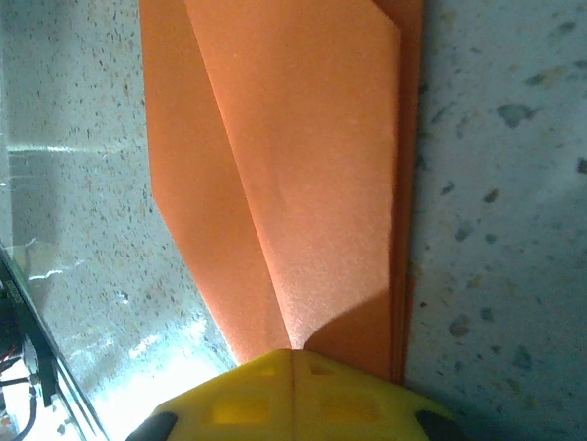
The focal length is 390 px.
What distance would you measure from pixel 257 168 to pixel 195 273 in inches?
1.86

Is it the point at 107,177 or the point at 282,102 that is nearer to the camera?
the point at 282,102

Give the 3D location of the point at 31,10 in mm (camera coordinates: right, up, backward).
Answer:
(-134, 107, -195)

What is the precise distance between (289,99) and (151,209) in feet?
0.266

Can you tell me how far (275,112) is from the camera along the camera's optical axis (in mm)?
80

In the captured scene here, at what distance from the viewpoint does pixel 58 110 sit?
0.629ft

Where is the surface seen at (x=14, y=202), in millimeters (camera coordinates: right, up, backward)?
(-235, 15, -319)

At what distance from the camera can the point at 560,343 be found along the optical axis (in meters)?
0.054

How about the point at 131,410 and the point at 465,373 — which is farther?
the point at 131,410

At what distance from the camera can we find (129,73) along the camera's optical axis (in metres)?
0.131

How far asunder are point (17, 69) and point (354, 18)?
0.255 m

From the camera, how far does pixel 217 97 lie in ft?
0.308

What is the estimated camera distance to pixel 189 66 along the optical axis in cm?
10.0

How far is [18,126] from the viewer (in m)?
0.259

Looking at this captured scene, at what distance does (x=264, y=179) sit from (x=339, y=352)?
41 mm

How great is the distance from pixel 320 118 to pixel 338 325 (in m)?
0.042

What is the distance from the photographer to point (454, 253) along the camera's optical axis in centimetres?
6.3

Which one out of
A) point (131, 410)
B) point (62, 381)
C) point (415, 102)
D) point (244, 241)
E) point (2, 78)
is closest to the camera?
point (415, 102)

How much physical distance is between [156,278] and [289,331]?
0.243ft

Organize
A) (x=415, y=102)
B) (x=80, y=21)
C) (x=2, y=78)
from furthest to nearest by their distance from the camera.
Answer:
(x=2, y=78) > (x=80, y=21) > (x=415, y=102)

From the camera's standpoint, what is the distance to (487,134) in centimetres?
5.6

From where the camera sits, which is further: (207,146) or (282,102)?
(207,146)

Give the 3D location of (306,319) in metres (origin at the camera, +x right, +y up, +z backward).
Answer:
(0.003, -0.022, -0.086)
